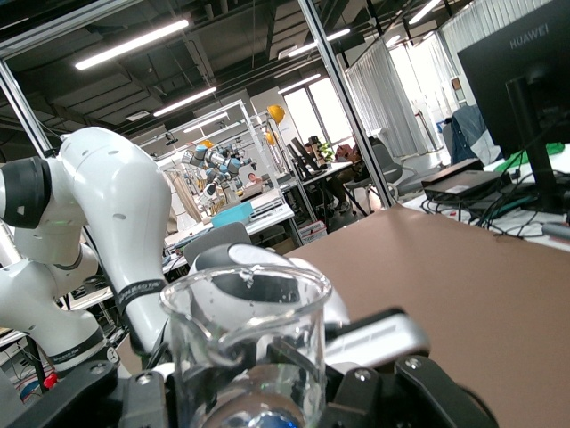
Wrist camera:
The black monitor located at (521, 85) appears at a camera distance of 80 cm.
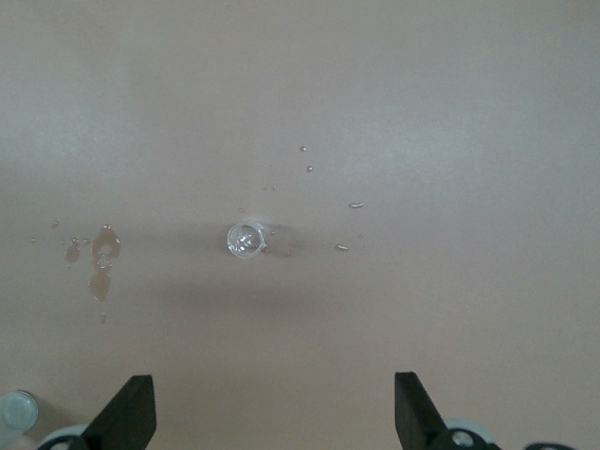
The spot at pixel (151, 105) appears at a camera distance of 63 cm.
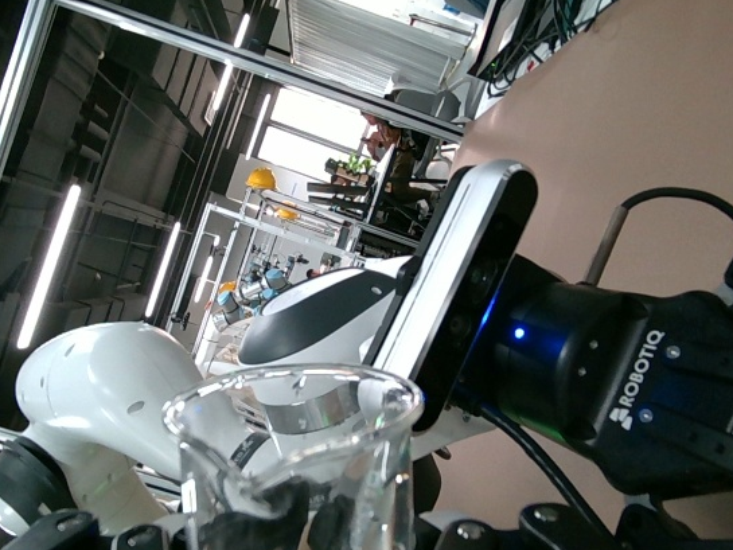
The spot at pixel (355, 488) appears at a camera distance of 10 cm.
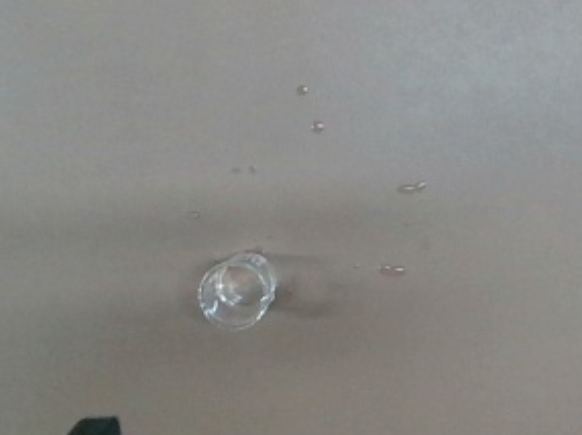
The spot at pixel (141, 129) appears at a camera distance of 64 cm.
